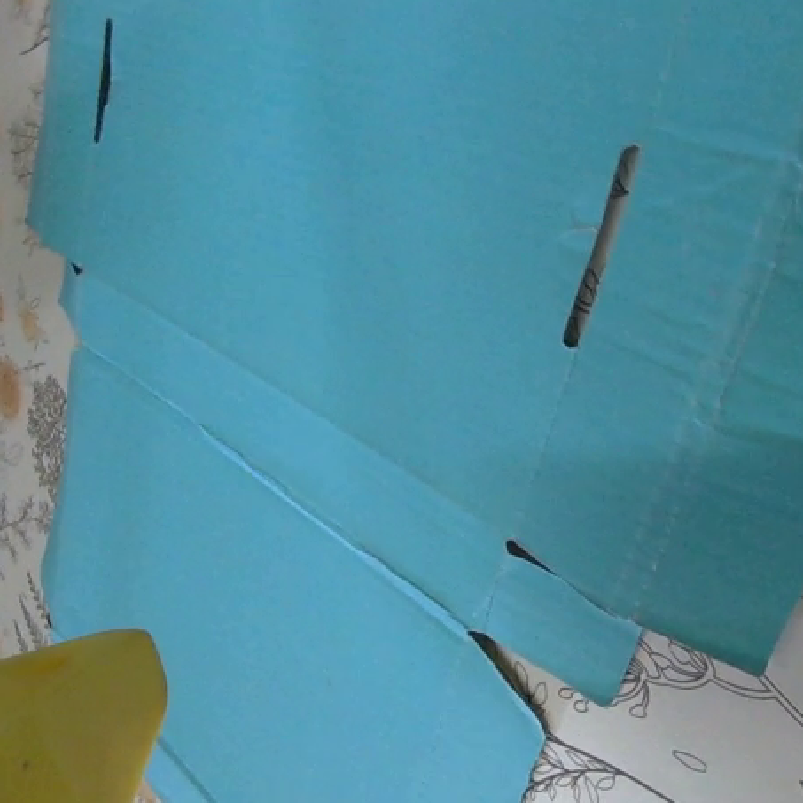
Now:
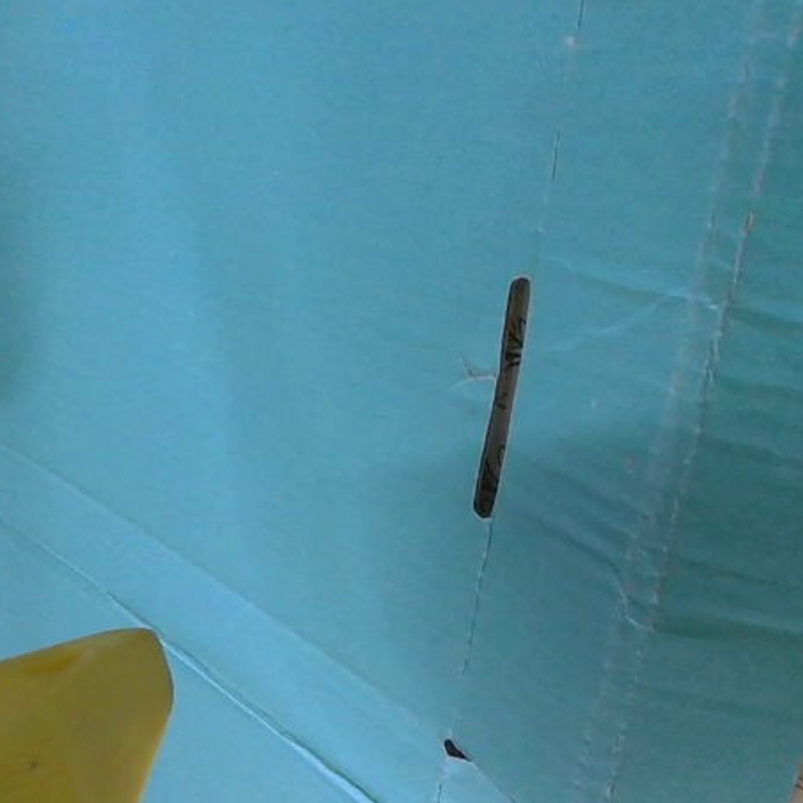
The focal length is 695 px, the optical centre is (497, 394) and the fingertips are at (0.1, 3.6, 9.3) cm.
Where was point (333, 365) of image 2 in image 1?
[446, 218]
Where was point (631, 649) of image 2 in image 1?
[693, 447]
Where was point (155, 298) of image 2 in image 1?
[278, 155]
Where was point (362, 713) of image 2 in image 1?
[433, 522]
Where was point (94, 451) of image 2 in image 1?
[205, 294]
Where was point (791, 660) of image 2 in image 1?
out of view
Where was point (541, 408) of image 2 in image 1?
[636, 252]
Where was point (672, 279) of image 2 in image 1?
[768, 143]
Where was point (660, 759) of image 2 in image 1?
[704, 538]
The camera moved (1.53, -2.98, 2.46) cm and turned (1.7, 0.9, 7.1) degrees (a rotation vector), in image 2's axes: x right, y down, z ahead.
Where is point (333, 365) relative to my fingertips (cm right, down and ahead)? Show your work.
Same point in image 1: (446, 218)
Lens distortion: small
With the camera's turn undone = (446, 218) rotated by (-1.7, -0.9, -7.1) degrees = (415, 248)
Shift in y = 248 - 365 = -117 px
Pixels from centre = 248 - 394 = -146 px
Depth = (focal length * move down - pixels from centre * move ahead) / shift = (695 * (-2.98) - (-146) * 2.46) / (-117) = (-2071.1 - (-359.16)) / (-117) = -1711.94 / (-117) = 14.6 cm
Right of the camera = (x - centre x) * depth / focal length = (333 - 497) * 14.6 / 695 = -3.4 cm
Down from the camera = (y - centre y) * depth / focal length = (365 - 394) * 14.6 / 695 = -0.6 cm
From the fingertips = (right, down, depth) - fingertips = (-3.4, -0.6, 14.6) - (0.1, 3.6, 9.3) = (-3.5, -4.2, 5.3) cm
Is that point where the fingertips would close? no
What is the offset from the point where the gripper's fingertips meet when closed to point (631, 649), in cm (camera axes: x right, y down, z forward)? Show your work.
Same point in image 1: (693, 447)
Lens distortion: small
With the camera's turn undone = (693, 447) rotated by (-1.7, -0.9, -7.1) degrees = (688, 444)
Shift in y = 444 - 649 = -205 px
Pixels from centre = 444 - 394 = 50 px
Depth = (focal length * move down - pixels from centre * move ahead) / shift = (695 * (-2.98) - 50 * 2.46) / (-205) = (-2071.1 - 123) / (-205) = -2194.1 / (-205) = 10.7 cm
Right of the camera = (x - centre x) * depth / focal length = (631 - 497) * 10.7 / 695 = 2.1 cm
Down from the camera = (y - centre y) * depth / focal length = (649 - 394) * 10.7 / 695 = 3.9 cm
From the fingertips = (right, down, depth) - fingertips = (2.1, 3.9, 10.7) - (0.1, 3.6, 9.3) = (2.0, 0.3, 1.4) cm
Is that point where the fingertips would close? maybe
